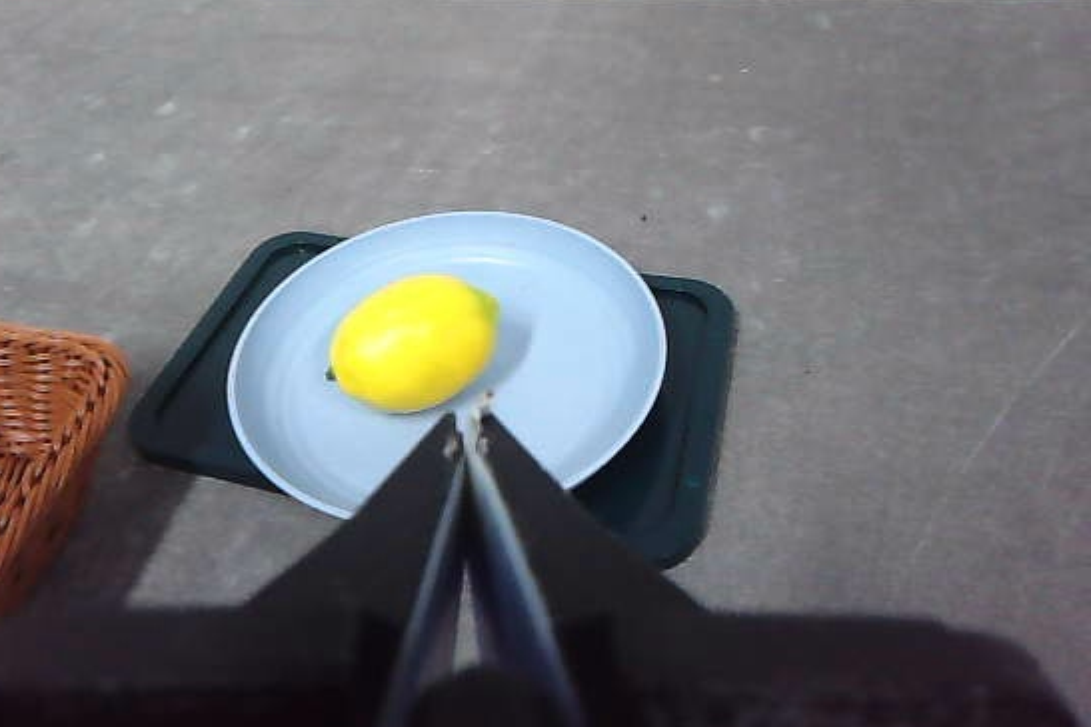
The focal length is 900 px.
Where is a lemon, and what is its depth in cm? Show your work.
Pixel: (408, 340)
Edge pixels: (382, 407), (447, 277)
Size in pixels = sqrt((447 - 382)^2 + (407 - 277)^2) = 145 px
Actual size: about 6.4 cm
Distance = focal length * actual size / size in pixels = 900 * 6.4 / 145 = 39.7 cm
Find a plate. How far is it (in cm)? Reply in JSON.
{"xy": [582, 336], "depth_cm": 43.1}
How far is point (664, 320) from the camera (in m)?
0.448
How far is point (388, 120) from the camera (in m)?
0.638
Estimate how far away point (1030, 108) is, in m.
0.551
